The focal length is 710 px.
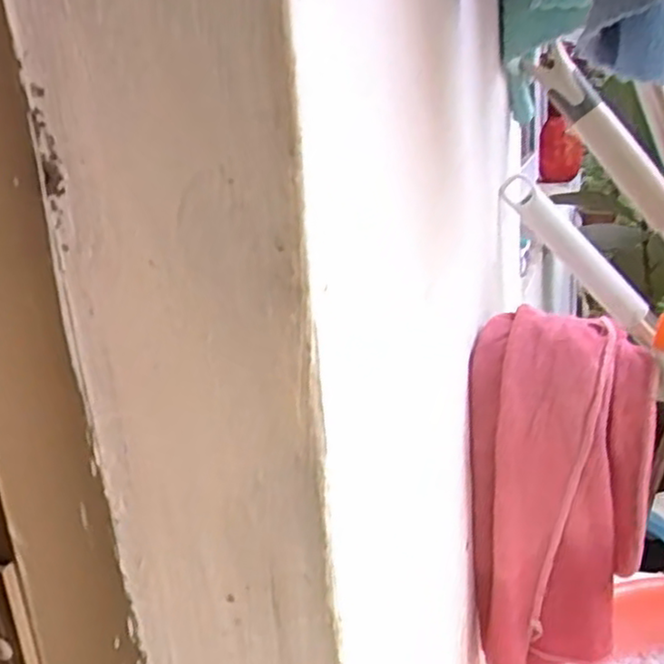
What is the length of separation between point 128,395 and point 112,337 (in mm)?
18

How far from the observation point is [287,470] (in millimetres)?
206

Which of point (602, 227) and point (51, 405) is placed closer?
point (51, 405)

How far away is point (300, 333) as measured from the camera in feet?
0.63

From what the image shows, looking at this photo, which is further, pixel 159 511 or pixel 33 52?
pixel 159 511

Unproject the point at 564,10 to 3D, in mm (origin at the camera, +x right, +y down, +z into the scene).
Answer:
(166, -229, 511)

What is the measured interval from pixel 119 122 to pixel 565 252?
48.1 cm

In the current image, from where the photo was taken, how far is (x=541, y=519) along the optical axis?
0.48 meters

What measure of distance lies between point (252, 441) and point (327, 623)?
6.4cm

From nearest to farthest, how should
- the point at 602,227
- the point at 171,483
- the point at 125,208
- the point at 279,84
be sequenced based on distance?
the point at 279,84 → the point at 125,208 → the point at 171,483 → the point at 602,227

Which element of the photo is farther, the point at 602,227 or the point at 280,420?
the point at 602,227

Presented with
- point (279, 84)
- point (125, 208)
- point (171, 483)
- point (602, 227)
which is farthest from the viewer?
point (602, 227)

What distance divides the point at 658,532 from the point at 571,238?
2.921ft

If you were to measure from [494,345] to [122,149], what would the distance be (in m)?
0.34

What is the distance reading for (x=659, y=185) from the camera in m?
0.59

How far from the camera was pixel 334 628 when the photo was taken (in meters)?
0.22

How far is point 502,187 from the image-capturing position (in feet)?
1.92

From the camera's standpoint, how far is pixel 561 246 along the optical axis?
58.6 centimetres

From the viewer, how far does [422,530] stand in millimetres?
462

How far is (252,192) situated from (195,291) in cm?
3.2

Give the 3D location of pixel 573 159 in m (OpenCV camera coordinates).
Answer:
(0.588, -0.420, 1.748)

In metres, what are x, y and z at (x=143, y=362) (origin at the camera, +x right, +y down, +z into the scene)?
(-0.055, 0.009, 0.206)

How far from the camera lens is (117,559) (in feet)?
0.77
